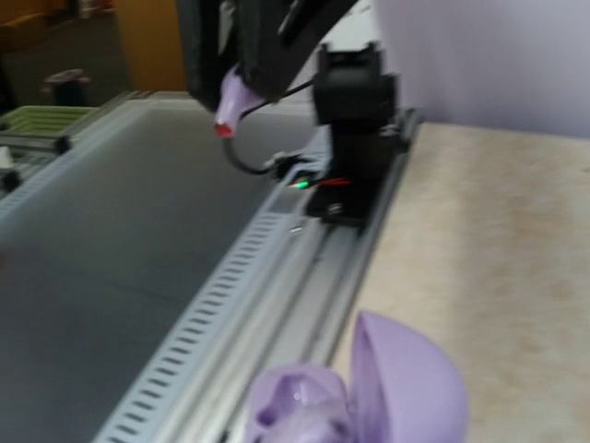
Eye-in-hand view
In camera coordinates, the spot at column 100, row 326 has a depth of 39 centimetres.
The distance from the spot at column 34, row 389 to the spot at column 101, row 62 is 376 centimetres.
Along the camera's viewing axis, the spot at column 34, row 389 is 33 centimetres out.
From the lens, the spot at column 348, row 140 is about 50 centimetres away.
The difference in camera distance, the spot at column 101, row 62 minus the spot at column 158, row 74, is 202 centimetres.
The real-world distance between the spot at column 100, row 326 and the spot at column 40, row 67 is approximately 422 centimetres.
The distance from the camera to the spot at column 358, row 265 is 42 centimetres.
